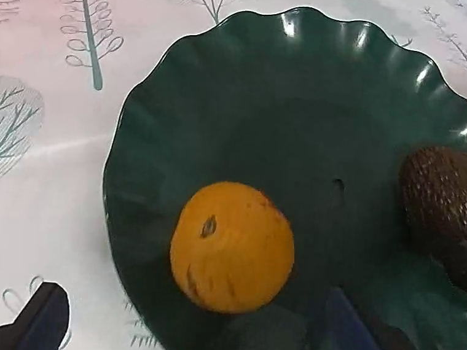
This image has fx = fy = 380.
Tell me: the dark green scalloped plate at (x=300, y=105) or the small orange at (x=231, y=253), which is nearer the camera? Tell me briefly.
The small orange, it seems.
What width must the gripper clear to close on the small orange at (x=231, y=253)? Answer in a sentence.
I'd estimate 5.0 cm.
